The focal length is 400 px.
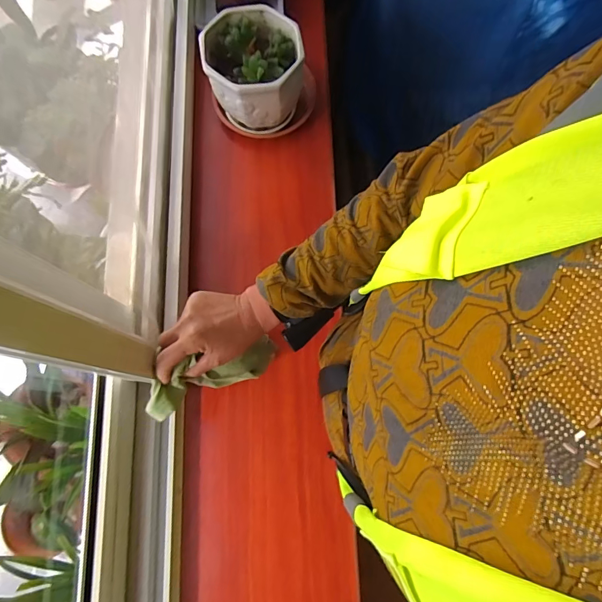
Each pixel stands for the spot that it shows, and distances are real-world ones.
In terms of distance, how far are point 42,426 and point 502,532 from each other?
92.8 cm

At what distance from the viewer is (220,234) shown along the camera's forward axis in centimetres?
67.5

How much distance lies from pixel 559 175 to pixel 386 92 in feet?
2.74

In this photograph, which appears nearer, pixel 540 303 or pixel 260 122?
pixel 540 303

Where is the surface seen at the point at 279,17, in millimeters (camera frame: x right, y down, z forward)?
(-29, -409, 613)

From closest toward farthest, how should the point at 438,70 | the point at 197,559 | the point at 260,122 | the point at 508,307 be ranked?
the point at 508,307 < the point at 197,559 < the point at 260,122 < the point at 438,70

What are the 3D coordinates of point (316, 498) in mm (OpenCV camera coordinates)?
(23, 280, 548)

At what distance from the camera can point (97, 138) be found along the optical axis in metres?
1.10

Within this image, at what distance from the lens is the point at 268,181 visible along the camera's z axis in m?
0.70

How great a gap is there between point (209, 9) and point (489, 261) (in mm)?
759

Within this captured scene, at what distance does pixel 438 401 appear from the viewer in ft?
0.81

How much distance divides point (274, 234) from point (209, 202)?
5.18 inches

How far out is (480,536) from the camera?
0.703 ft

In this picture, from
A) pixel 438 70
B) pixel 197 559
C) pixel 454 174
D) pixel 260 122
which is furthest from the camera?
pixel 438 70

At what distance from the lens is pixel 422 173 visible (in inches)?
14.47

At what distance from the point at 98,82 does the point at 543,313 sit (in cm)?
115.6

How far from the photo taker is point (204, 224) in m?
0.69

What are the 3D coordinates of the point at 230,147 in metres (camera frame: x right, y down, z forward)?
(-0.120, -0.264, 0.725)

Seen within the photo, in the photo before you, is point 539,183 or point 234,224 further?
point 234,224

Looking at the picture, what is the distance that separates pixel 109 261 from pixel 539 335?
650 mm

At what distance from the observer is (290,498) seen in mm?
546

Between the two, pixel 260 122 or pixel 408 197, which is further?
pixel 260 122

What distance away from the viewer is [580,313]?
0.610 ft
